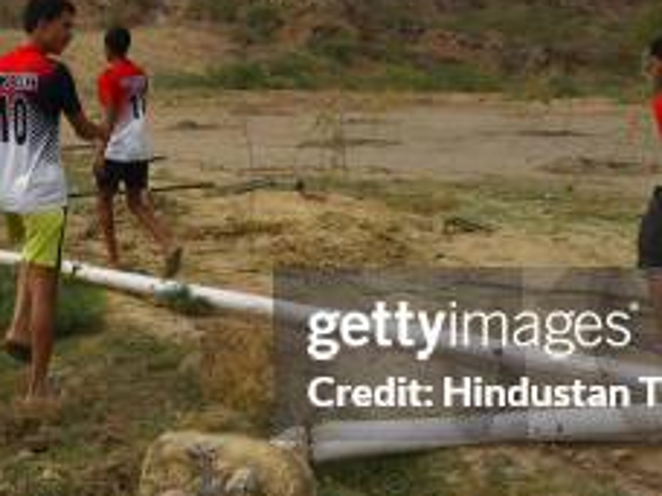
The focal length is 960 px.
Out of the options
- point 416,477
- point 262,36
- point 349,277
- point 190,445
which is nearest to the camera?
point 190,445

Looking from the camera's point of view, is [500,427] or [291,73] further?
[291,73]

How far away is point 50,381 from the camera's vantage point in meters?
4.37

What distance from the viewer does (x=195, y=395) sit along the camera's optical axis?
432cm

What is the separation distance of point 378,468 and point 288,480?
105 cm

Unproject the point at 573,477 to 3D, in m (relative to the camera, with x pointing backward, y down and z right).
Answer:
(-3.79, 0.80, 0.82)

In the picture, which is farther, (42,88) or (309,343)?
(309,343)

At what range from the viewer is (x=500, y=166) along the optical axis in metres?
13.4

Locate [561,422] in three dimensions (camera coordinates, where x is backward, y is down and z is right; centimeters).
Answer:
(-405, 65, 84)

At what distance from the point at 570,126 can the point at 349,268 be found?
1340 centimetres

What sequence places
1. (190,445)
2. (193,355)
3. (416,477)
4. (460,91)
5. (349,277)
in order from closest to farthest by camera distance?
(190,445), (416,477), (193,355), (349,277), (460,91)

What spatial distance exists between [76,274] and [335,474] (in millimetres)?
2641

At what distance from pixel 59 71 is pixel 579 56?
107 feet

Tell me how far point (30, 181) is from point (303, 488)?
190cm

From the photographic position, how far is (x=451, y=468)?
3.84 m

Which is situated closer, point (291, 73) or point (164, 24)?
point (291, 73)

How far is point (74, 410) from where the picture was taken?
3990 millimetres

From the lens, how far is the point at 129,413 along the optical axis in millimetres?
4074

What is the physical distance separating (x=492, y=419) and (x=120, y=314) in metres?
2.28

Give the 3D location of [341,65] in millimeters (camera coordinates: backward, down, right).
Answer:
(-32140, -6029, 294)

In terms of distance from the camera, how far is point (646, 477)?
3912 mm

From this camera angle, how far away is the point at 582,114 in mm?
21881

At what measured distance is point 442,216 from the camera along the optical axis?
8863 mm
